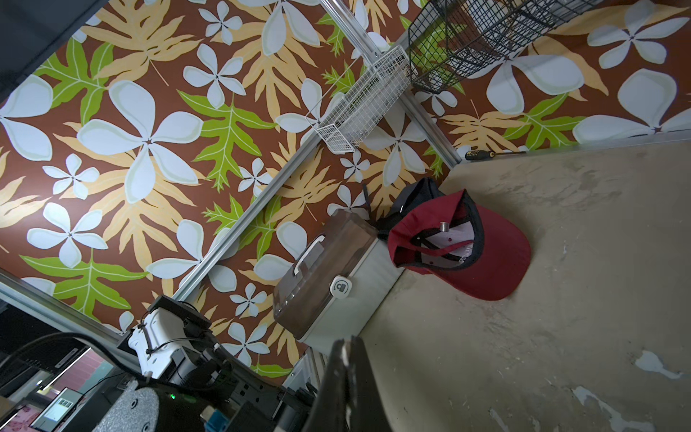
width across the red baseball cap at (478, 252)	6 in
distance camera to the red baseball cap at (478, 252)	18 in
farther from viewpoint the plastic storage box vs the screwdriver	The screwdriver
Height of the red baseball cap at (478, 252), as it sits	5 in
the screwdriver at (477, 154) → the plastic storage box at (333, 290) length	23 in
